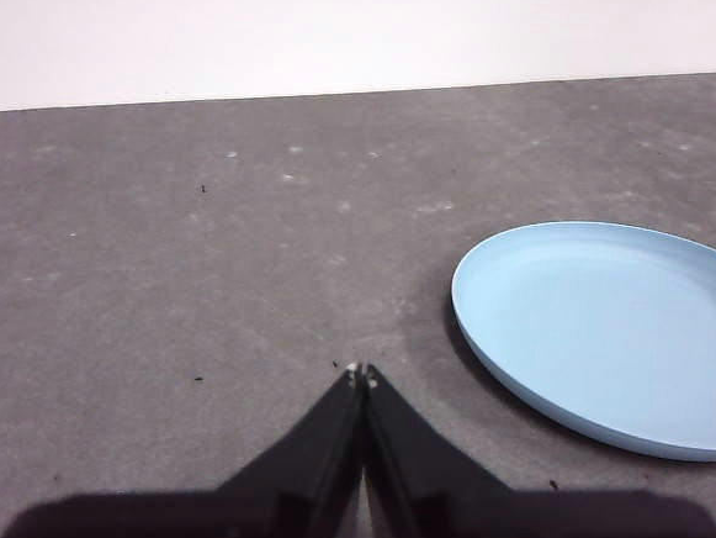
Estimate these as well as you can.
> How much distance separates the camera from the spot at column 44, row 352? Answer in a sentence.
From where the picture was taken, the spot at column 44, row 352 is about 0.313 m away.
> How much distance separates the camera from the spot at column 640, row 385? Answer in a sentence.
From where the picture was taken, the spot at column 640, row 385 is about 0.292 m away.
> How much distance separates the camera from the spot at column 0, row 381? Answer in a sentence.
From where the picture was taken, the spot at column 0, row 381 is about 0.294 m away.
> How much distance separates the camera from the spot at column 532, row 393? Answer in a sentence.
From where the picture was taken, the spot at column 532, row 393 is about 0.263 m away.
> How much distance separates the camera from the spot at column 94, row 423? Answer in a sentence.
From where the picture was taken, the spot at column 94, row 423 is about 0.271 m away.
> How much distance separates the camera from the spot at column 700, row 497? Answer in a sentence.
From where the picture was taken, the spot at column 700, row 497 is about 0.240 m away.
